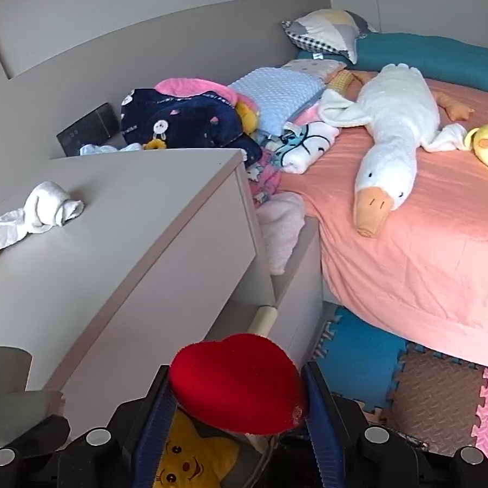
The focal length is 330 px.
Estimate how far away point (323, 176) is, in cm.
77.9
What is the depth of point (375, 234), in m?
0.64
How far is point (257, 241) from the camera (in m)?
0.50
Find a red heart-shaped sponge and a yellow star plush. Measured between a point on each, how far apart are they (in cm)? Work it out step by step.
Red heart-shaped sponge: pixel (237, 384), depth: about 10.0 cm
Yellow star plush: pixel (195, 465), depth: about 77.8 cm
Offset in the image plane: about 44.1 cm
Depth offset = 77.8 - 10.0 = 67.8 cm
Distance = sqrt(offset in the image plane^2 + depth offset^2) = sqrt(44.1^2 + 67.8^2) = 80.9 cm
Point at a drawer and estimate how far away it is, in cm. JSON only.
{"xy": [171, 310], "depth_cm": 35.7}
